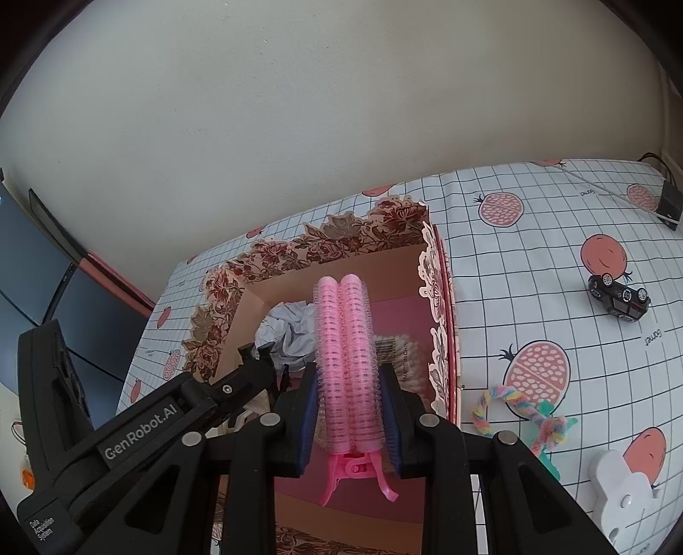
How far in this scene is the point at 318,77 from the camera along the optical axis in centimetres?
30.5

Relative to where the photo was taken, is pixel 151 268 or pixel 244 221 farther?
pixel 151 268

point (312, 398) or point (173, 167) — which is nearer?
point (312, 398)

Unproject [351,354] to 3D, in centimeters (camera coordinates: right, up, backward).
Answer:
(0.2, -2.4, -11.5)

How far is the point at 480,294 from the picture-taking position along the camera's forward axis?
0.235 m

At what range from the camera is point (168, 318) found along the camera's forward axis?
0.555 m

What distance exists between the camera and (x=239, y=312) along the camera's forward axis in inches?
11.12

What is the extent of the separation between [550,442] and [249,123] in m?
0.601

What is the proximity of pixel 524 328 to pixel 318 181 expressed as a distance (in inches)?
17.93

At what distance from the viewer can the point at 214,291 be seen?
0.255 metres

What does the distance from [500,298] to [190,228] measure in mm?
812

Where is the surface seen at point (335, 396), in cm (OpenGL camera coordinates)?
(-0.5, -4.1, -10.8)

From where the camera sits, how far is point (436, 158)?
39.8 centimetres

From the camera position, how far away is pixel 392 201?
17.8 cm

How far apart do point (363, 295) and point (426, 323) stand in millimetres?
134

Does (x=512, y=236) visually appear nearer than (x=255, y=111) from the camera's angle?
Yes

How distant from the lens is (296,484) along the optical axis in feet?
0.683

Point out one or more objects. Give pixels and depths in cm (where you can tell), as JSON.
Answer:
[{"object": "table", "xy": [534, 265], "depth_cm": 21.9}, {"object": "dark monitor", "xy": [39, 290]}, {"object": "plain cream wall", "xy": [299, 128], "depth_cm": 39.5}]
